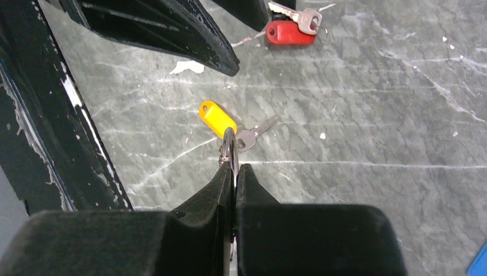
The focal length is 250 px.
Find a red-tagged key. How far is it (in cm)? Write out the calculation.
Pixel: (283, 33)
Edges: (290, 44), (291, 21)
Apparent size = sqrt((291 - 290)^2 + (44 - 21)^2) = 23 px
Physical size ≈ 2.2 cm
Depth = focal length * physical size / apparent size = 250 * 2.2 / 23 = 23.9 cm
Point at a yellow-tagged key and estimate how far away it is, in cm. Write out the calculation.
Pixel: (215, 118)
Edges: (210, 127), (224, 112)
Apparent size = sqrt((224 - 210)^2 + (127 - 112)^2) = 21 px
Physical size ≈ 2.1 cm
Depth = focal length * physical size / apparent size = 250 * 2.1 / 21 = 25.0 cm
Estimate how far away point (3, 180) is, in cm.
27.9
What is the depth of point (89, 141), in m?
0.269
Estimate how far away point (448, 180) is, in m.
0.253
